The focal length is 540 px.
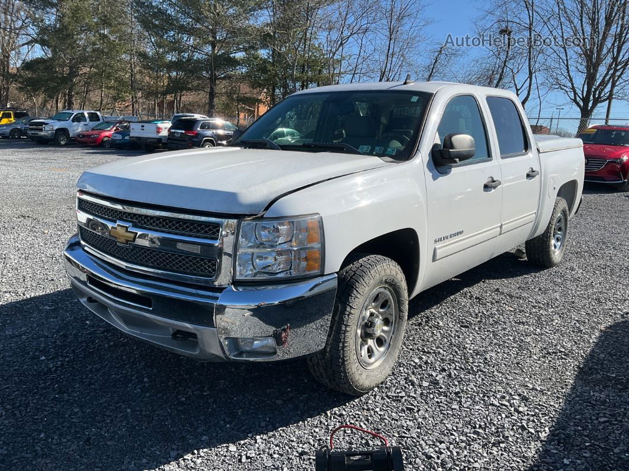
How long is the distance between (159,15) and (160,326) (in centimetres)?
3476

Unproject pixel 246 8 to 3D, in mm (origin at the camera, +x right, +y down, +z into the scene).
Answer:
(-3874, -12846, 30391)

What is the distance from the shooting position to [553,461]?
2695mm

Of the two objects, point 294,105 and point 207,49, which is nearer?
point 294,105

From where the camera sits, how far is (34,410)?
9.89 feet

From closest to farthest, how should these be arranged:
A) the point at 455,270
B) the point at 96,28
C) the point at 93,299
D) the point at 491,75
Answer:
1. the point at 93,299
2. the point at 455,270
3. the point at 491,75
4. the point at 96,28

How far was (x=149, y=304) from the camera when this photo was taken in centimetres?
284

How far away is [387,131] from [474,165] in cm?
75

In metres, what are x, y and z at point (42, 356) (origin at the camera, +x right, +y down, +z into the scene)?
(-1.85, 0.82, 3.65)

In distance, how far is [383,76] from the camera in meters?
27.1

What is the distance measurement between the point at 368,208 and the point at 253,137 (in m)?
1.74

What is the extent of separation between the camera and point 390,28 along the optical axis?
87.5ft

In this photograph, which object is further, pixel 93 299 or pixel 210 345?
pixel 93 299

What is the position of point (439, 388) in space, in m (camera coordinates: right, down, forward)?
(0.79, 0.96, 3.39)

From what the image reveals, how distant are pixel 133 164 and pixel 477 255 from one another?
106 inches

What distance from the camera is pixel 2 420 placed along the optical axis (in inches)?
115

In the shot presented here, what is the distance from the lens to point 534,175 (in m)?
4.99

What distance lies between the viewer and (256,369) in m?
3.59

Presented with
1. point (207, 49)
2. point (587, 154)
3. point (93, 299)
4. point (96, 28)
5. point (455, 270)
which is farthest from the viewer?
point (96, 28)

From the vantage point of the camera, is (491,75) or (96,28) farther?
(96,28)

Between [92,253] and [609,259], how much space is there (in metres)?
6.14

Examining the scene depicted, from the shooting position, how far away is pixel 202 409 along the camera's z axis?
311 cm

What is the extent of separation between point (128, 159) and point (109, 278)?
0.94m
